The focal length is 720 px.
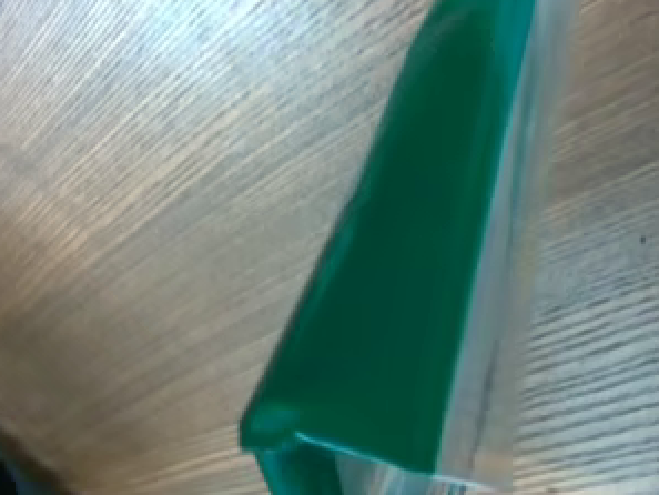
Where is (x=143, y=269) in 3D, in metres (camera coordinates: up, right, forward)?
(-0.011, -0.092, 0.361)

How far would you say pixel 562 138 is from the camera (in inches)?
9.39

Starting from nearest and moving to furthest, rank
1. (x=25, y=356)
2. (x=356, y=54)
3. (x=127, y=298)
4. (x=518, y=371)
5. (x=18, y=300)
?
(x=356, y=54), (x=518, y=371), (x=127, y=298), (x=18, y=300), (x=25, y=356)

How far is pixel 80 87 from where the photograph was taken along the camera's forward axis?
307mm

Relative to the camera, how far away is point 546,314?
283 millimetres

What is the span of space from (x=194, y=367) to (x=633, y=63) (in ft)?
0.890

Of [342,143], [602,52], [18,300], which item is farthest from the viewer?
[18,300]

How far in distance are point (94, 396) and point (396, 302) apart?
1.414 feet

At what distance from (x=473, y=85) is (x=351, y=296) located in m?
0.023

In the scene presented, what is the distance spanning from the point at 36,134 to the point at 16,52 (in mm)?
39

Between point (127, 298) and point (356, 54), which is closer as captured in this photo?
point (356, 54)

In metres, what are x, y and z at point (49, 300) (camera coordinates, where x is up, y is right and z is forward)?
(-0.029, -0.155, 0.407)

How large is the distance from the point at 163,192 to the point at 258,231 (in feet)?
0.156

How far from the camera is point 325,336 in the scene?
52 millimetres

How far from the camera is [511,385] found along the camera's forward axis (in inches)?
12.32

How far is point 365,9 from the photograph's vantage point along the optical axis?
0.239 meters

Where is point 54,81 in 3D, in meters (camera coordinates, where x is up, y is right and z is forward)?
(0.071, -0.117, 0.310)

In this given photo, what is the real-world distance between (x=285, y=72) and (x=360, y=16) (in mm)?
38

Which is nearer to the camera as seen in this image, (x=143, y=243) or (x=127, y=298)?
(x=143, y=243)

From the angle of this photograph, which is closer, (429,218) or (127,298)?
(429,218)

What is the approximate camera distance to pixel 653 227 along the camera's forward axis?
24.5cm

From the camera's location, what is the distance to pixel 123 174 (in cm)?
32.8

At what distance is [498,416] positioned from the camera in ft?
1.067
